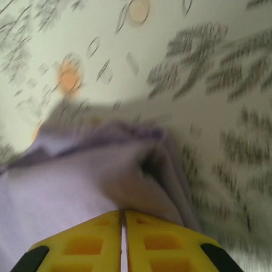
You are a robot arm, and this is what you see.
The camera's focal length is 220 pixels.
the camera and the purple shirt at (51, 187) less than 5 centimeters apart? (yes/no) No
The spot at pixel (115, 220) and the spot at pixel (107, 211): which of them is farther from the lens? The spot at pixel (107, 211)
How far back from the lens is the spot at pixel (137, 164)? 9.1 centimeters
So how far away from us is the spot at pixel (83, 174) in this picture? 10.8 centimeters
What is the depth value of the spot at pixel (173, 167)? 9.0 centimeters
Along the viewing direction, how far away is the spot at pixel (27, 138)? 14.9 centimeters
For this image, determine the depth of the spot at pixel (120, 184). 9.5 centimeters
